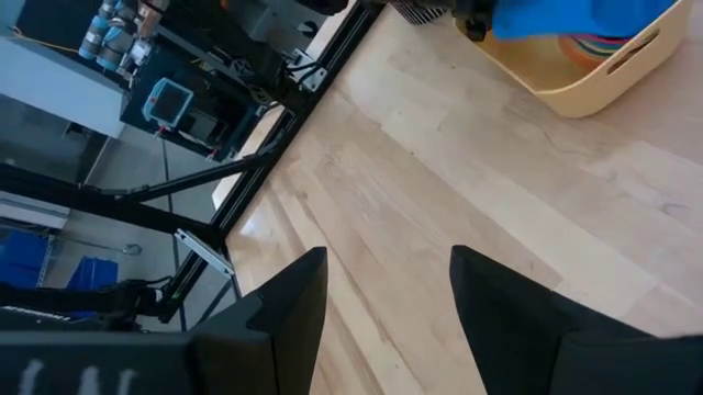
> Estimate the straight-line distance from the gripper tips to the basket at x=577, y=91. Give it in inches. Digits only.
11.6
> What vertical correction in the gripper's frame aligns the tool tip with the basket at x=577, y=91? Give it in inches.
up by 1.5
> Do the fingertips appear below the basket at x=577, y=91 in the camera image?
yes
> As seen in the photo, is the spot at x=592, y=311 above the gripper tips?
no
